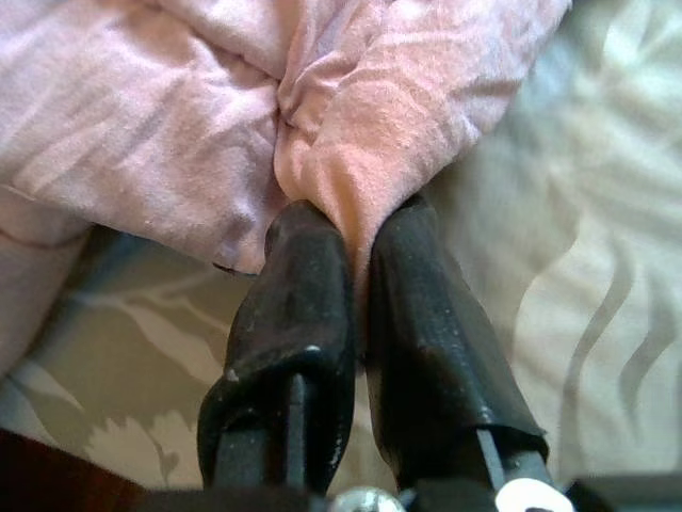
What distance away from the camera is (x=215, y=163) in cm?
10.9

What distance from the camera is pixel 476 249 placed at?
0.135 m

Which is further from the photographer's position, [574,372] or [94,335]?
[94,335]

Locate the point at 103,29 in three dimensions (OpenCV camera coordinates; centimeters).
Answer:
(-6.5, -6.2, 11.7)

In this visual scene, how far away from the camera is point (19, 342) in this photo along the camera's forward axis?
14.6 centimetres

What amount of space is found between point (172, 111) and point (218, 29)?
0.027 metres

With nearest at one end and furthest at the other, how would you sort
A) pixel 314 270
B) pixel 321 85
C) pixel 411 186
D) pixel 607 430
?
pixel 314 270
pixel 411 186
pixel 321 85
pixel 607 430

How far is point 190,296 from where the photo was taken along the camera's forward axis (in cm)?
15.6

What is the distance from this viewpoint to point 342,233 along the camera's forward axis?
0.240 feet

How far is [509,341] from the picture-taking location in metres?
0.136

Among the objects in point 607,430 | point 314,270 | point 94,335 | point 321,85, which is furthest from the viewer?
point 94,335

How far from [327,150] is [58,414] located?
0.532 feet

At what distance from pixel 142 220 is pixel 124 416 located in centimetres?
10.3

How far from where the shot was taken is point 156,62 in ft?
0.386

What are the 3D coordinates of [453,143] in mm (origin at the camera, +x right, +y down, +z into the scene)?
(29, -27, 104)

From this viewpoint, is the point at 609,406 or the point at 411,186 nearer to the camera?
the point at 411,186

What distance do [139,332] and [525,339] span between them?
141 millimetres

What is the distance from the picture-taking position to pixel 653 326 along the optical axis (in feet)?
0.450

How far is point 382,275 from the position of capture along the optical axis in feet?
0.212

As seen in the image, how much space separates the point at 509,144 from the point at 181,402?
0.155 metres

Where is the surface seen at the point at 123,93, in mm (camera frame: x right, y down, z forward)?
(-58, -43, 115)
